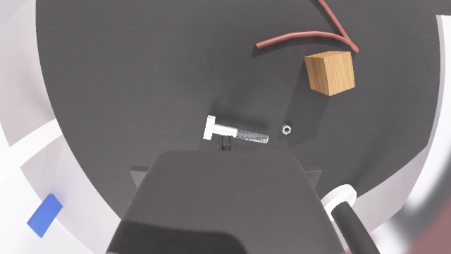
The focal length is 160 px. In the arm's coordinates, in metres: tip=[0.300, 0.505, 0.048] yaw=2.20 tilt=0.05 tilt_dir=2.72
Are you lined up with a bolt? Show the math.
Bolt: pixel (232, 132)
Going straight down, the gripper lands at: (225, 135)
Error right in the image ~ 0.007 m
Error up in the image ~ 0.002 m
Image right, in the arm's axes = (cos(yaw), sin(yaw)) = (cos(2.20), sin(2.20)) = (-0.589, 0.808)
Image up, in the arm's axes = (-sin(yaw), cos(yaw)) = (-0.808, -0.589)
Move = error right * image right + error up * image up = 0.007 * (-0.589, 0.808) + 0.002 * (-0.808, -0.589) = (-0.006, 0.004) m
Target = tip + move = (0.300, 0.505) + (-0.006, 0.004) = (0.294, 0.509) m
Distance to move = sqrt((-0.006)**2 + 0.004**2) = 0.007 m
Lined up (within 0.02 m)? 0.007 < 0.02, so yes
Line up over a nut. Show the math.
Nut: pixel (286, 131)
Going straight down, the gripper lands at: (225, 135)
Error right in the image ~ 0.071 m
Error up in the image ~ -0.005 m, ignoring height (the point only appears above the landing spot because of the viewpoint)
Image right, in the arm's axes = (cos(yaw), sin(yaw)) = (cos(2.20), sin(2.20)) = (-0.589, 0.808)
Image up, in the arm's axes = (-sin(yaw), cos(yaw)) = (-0.808, -0.589)
Move = error right * image right + error up * image up = 0.071 * (-0.589, 0.808) + (-0.005) * (-0.808, -0.589) = (-0.038, 0.060) m
Target = tip + move = (0.300, 0.505) + (-0.038, 0.060) = (0.262, 0.565) m
Distance to move = sqrt((-0.038)**2 + 0.060**2) = 0.071 m
Lined up to begin with (within 0.02 m)? 0.071 >= 0.02, so no
